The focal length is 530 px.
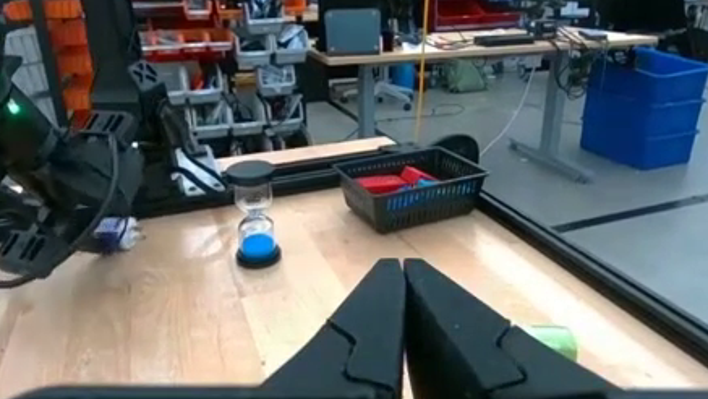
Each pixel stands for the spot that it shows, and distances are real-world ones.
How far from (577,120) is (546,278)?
11.478ft

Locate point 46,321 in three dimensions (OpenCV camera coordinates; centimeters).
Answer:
(-26.3, 10.4, 44.6)

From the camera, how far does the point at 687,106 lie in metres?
2.87

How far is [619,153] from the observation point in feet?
9.98

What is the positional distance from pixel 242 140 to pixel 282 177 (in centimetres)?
160.6

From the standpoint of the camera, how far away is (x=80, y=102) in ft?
7.47

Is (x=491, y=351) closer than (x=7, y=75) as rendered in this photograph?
Yes

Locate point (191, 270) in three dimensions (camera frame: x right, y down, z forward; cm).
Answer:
(-16.1, 7.0, 52.1)

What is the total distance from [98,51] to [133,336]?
12.06 inches

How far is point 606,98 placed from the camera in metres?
3.01

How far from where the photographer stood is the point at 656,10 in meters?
4.45

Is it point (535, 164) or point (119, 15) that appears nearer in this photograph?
point (119, 15)

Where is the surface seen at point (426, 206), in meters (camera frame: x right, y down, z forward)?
(0.082, 0.008, 0.592)

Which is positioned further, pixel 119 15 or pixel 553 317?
pixel 119 15

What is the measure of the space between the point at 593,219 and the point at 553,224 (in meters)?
0.21

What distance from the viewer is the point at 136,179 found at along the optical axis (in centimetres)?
47.8

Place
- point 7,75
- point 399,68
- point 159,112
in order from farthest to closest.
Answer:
point 399,68 > point 159,112 > point 7,75

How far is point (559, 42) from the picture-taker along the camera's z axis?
2551 mm

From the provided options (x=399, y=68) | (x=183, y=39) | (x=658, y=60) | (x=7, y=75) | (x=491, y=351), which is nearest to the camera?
(x=491, y=351)

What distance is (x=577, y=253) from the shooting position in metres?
0.51

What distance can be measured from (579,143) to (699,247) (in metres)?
1.31

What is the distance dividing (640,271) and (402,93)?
8.193 feet

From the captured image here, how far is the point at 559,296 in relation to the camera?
47.1 centimetres
